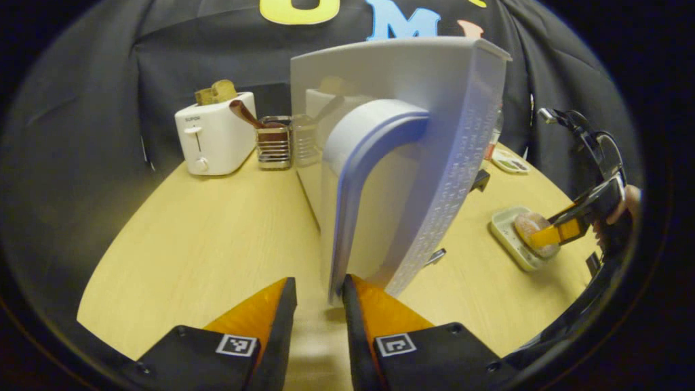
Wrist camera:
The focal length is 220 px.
Point x=238, y=211 lies at roughly thirty-three centimetres from the camera.
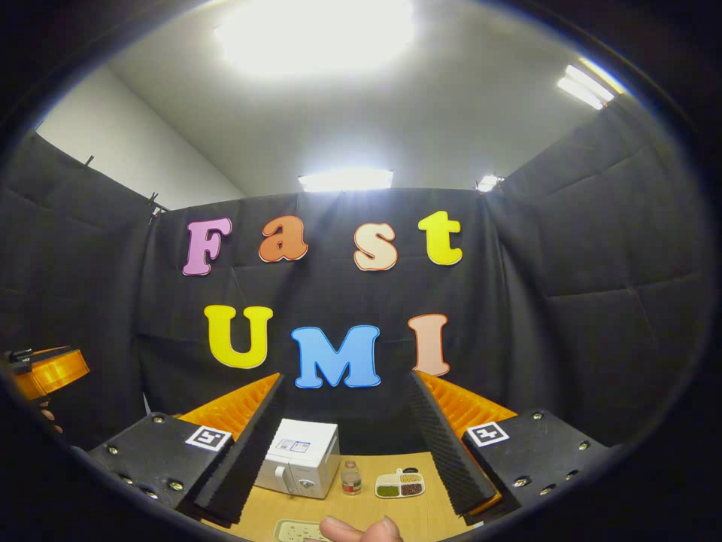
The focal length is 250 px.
The microwave oven located at x=298, y=458 lies at roughly forty-two centimetres from the camera.
